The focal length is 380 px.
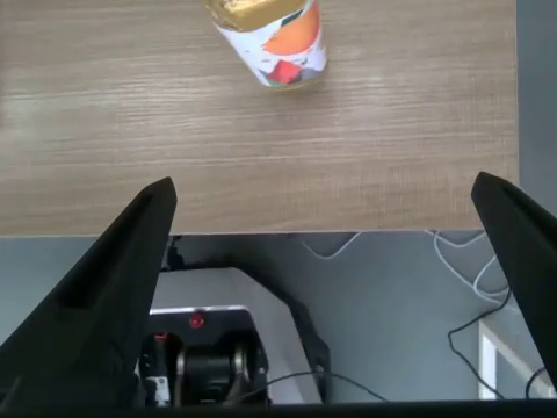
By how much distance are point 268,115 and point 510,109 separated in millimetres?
196

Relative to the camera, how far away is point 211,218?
328 millimetres

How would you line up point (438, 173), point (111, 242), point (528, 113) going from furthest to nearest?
point (528, 113) > point (438, 173) > point (111, 242)

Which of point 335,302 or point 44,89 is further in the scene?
point 335,302

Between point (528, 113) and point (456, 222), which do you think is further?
point (528, 113)

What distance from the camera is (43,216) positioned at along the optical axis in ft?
1.16

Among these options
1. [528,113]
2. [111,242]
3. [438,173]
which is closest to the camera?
[111,242]

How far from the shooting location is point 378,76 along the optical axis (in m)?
0.30

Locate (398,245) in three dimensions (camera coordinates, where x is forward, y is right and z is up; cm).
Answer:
(97.5, 31.3, -9.4)

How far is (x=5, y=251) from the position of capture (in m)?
1.19

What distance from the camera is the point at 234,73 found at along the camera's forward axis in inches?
12.64

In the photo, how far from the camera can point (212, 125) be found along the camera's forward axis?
0.33 meters

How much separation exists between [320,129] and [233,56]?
9.7cm

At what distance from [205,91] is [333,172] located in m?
0.13

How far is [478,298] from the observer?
95.1 centimetres

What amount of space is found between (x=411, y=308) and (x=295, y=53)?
0.88 m

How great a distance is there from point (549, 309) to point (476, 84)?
265mm

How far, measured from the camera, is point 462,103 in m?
0.30

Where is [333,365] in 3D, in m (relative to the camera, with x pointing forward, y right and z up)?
(1.011, 0.149, -0.417)

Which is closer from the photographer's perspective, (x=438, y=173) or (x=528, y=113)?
(x=438, y=173)

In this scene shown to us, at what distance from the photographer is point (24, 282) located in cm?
118.0

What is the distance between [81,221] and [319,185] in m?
0.21

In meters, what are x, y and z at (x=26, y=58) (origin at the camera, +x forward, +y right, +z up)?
(0.356, -0.232, 0.138)
